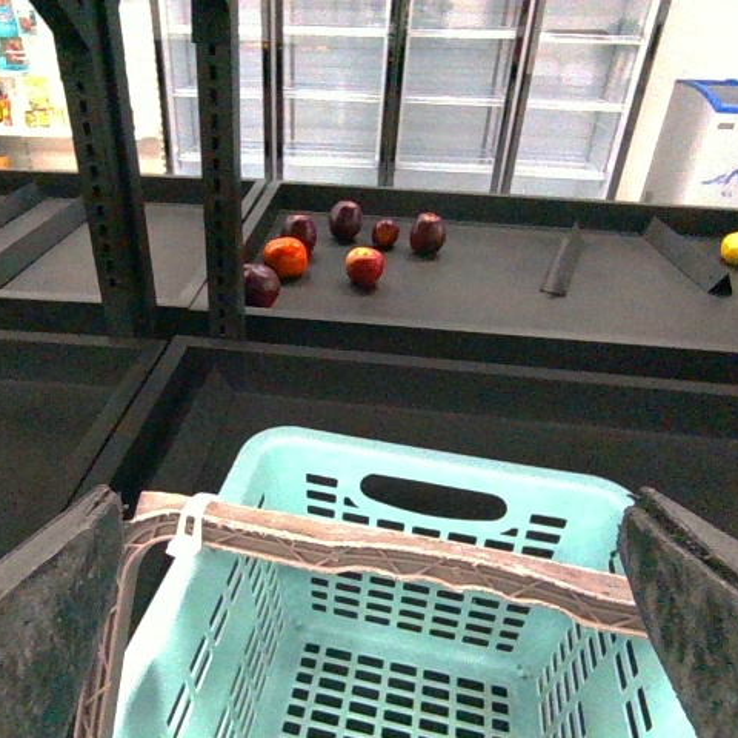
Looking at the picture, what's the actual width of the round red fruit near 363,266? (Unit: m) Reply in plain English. The physical width of the round red fruit near 363,266 comes out to 0.075 m.
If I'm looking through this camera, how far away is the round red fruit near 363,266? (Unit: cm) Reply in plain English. The distance between the lens and the round red fruit near 363,266 is 118.3 cm.
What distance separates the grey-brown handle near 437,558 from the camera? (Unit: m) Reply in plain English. Seen from the camera, the grey-brown handle near 437,558 lies at a depth of 0.239 m.
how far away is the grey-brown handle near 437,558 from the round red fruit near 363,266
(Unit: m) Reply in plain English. The real-world distance between the round red fruit near 363,266 and the grey-brown handle near 437,558 is approximately 0.987 m.
